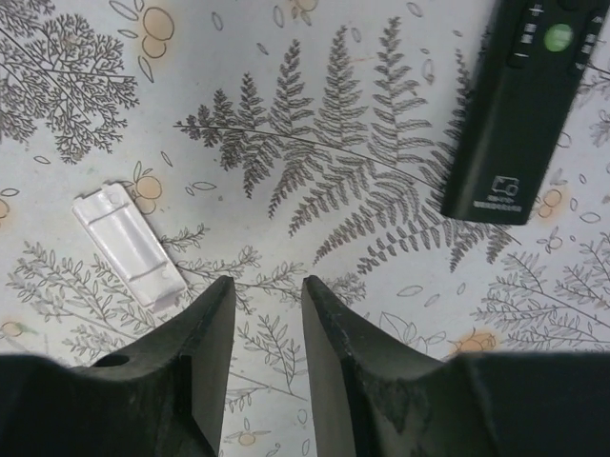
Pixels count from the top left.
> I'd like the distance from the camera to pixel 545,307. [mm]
222
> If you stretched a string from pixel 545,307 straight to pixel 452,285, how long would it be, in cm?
5.6
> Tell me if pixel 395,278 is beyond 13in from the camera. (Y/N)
N.
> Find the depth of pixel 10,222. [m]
0.155
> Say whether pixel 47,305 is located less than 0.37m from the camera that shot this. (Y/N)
Y.
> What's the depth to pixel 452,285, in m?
0.206
